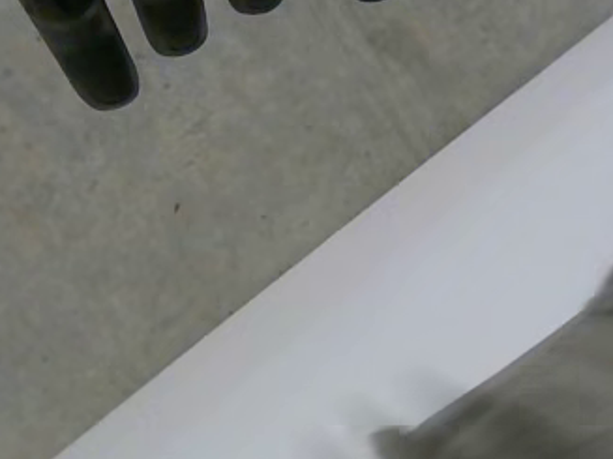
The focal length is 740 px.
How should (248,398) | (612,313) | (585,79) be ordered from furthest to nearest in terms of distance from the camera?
(585,79)
(248,398)
(612,313)

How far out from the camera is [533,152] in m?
0.508

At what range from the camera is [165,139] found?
24.49 inches

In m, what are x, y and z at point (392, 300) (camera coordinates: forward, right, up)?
(0.437, 0.052, -0.043)

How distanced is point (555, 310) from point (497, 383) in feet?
0.147

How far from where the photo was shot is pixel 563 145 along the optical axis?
48.6 centimetres

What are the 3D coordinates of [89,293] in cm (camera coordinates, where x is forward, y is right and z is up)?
(61.5, -17.3, -5.2)

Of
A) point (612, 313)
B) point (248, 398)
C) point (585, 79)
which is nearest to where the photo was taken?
point (612, 313)

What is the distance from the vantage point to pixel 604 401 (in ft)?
0.771

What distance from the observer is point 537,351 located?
28.9 centimetres

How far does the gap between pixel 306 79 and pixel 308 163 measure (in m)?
0.072

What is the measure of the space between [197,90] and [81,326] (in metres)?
0.213

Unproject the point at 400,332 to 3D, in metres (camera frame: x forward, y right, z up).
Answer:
(0.391, 0.051, -0.056)

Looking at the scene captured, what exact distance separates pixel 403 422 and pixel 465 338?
5.5 centimetres

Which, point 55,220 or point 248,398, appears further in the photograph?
point 55,220

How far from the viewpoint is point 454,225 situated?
1.579 ft

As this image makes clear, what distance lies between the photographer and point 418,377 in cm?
33.4

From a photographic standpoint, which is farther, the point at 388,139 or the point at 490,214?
the point at 388,139

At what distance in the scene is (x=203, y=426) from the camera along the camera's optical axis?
457 mm

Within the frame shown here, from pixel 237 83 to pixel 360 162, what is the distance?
0.126 metres

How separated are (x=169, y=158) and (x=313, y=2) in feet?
0.593

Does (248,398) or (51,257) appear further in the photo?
(51,257)

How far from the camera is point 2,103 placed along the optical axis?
589 millimetres
